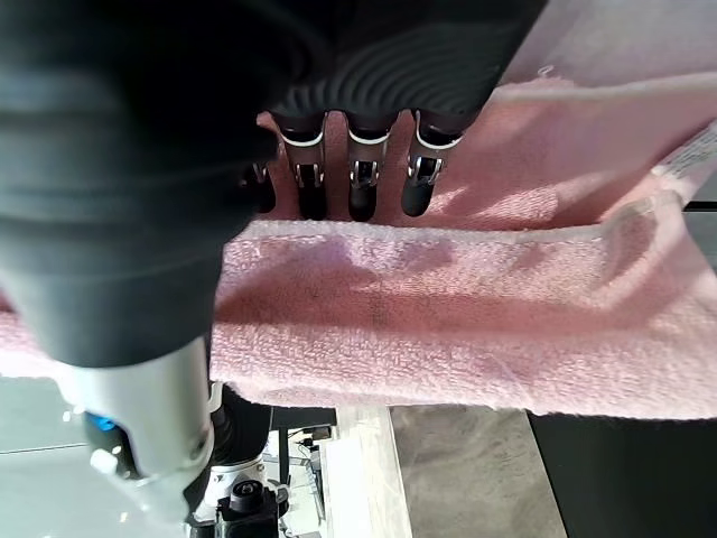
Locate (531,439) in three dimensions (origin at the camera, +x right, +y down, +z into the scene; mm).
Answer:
(197, 159, 368)

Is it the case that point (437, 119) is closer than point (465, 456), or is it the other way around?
point (437, 119)

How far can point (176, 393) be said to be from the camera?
0.08 metres

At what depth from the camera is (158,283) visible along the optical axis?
0.06m

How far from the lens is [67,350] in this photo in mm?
66

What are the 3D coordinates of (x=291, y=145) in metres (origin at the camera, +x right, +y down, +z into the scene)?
(-0.016, -0.046, 0.117)

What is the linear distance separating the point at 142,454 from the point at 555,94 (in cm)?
19.1

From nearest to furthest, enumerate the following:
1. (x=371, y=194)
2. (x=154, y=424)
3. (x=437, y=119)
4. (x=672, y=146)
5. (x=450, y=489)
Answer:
(x=154, y=424)
(x=437, y=119)
(x=371, y=194)
(x=672, y=146)
(x=450, y=489)

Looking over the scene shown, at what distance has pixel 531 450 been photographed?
1.193ft

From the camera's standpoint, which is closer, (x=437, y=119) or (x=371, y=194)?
(x=437, y=119)

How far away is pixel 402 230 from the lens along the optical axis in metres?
0.14

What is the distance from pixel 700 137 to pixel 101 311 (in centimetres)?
24.1

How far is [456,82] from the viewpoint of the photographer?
79mm

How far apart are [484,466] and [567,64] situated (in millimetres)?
339

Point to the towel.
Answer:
[448,325]

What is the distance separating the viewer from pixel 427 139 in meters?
0.12

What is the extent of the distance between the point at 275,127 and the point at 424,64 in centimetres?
6.0

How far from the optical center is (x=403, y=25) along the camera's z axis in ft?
0.20
